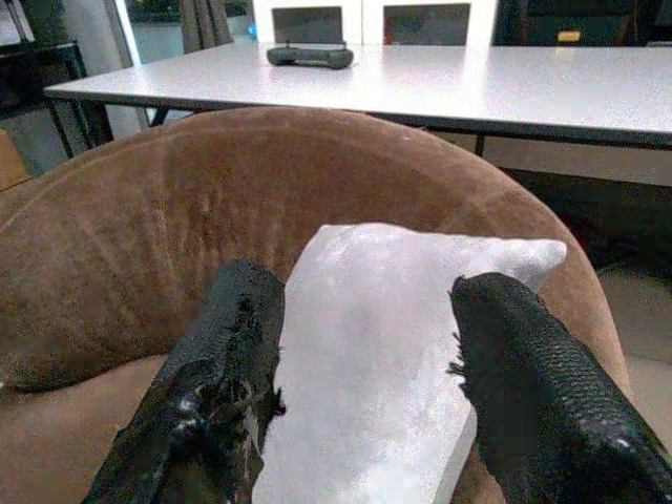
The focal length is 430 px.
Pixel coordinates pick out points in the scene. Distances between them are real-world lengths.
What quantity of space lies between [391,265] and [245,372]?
242 mm

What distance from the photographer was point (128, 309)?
2.148ft

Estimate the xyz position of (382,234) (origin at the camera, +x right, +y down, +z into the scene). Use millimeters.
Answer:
(38, -12, 343)

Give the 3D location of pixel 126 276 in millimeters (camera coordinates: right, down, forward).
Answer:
(-311, 41, 640)

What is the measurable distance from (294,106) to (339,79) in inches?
9.38

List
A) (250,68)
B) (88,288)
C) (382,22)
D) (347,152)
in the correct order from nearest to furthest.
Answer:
(347,152) < (88,288) < (250,68) < (382,22)

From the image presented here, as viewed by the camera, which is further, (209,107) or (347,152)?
(209,107)

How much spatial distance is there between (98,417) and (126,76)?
2.483 ft

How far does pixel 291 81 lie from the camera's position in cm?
83.9

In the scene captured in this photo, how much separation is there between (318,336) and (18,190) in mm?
581

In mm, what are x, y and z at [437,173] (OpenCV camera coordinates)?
(114, -84, 477)

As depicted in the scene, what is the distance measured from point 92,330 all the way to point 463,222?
22.00 inches

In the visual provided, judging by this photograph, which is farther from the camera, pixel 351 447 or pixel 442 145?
pixel 442 145

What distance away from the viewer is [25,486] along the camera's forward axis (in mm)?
505

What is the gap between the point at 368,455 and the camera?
0.859 feet

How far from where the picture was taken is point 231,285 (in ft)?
0.26

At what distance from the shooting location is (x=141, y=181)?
0.63 meters

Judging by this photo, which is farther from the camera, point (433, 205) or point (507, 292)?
point (433, 205)

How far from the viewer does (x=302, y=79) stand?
0.85 meters

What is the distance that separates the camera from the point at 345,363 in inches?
11.14

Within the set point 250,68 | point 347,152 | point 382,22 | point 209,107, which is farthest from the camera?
point 382,22

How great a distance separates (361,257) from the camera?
12.81 inches
